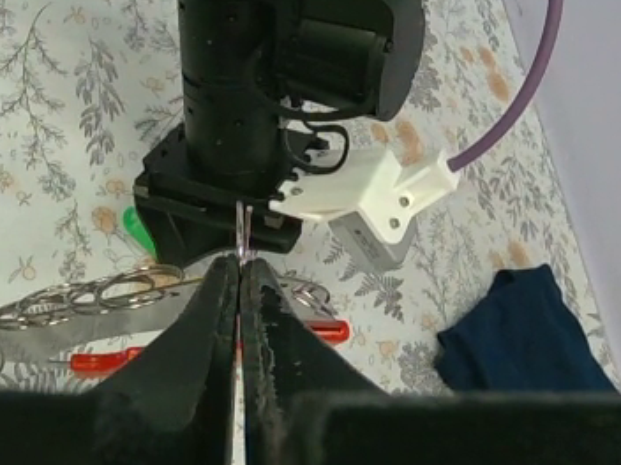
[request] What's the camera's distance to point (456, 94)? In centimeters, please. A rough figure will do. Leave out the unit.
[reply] 77
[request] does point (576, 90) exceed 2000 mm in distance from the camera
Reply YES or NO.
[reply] NO
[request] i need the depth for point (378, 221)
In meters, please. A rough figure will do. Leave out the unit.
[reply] 0.37
